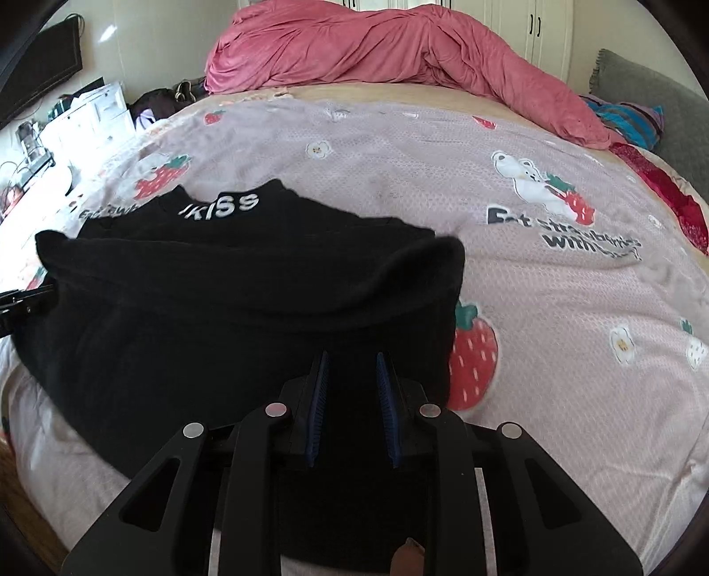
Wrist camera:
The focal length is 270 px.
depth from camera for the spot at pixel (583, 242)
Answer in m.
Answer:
0.196 m
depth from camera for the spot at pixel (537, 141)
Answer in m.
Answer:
0.378 m
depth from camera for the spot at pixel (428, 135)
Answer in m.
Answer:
0.339 m
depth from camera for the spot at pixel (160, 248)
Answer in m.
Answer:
0.162 m
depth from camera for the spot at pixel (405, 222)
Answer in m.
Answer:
0.213 m
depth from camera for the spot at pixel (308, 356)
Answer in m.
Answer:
0.132 m
